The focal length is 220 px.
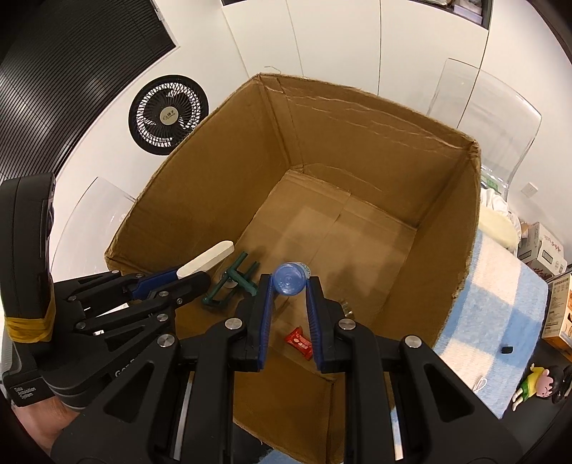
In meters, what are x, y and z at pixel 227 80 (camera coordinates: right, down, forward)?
(-0.347, -0.890, 1.087)

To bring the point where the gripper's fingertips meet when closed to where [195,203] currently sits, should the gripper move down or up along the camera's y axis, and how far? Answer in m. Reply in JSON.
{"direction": "up", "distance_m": 0.067}

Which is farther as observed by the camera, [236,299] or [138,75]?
[138,75]

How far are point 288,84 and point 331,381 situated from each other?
1.308 ft

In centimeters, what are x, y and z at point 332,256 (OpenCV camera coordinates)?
(7.1, 4.5, 33.1)

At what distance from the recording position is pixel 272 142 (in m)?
0.332

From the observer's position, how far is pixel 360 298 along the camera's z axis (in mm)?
298

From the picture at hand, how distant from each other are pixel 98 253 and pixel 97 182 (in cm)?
32.7

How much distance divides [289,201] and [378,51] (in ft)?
2.725

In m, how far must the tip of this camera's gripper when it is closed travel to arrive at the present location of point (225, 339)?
0.064

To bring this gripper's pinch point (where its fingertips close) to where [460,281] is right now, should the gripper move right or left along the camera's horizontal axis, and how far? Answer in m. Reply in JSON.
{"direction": "right", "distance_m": 0.103}

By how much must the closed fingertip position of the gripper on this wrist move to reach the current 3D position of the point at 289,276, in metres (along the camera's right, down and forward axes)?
(0.001, -0.009, -0.006)

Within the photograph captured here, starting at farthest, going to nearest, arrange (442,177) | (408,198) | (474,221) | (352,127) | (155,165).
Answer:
(155,165), (408,198), (352,127), (442,177), (474,221)

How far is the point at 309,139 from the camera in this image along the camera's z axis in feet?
1.019

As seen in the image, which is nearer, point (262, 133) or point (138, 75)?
point (262, 133)

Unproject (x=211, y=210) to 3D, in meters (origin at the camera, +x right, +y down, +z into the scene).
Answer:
(-0.101, -0.023, 0.291)

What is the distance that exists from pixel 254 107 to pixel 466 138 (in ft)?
0.829

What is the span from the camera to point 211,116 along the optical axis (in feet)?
0.726

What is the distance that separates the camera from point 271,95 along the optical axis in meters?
0.261

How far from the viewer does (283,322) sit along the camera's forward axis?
306 millimetres

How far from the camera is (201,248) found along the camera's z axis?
30.2 cm

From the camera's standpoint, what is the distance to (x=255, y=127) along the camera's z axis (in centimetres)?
28.4

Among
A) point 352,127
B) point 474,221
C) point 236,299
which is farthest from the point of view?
point 236,299

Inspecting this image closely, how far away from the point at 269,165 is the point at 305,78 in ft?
0.556

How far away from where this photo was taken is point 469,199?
128 mm

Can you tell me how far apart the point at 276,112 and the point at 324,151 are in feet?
0.302

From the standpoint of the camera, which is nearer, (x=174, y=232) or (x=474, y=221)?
(x=474, y=221)
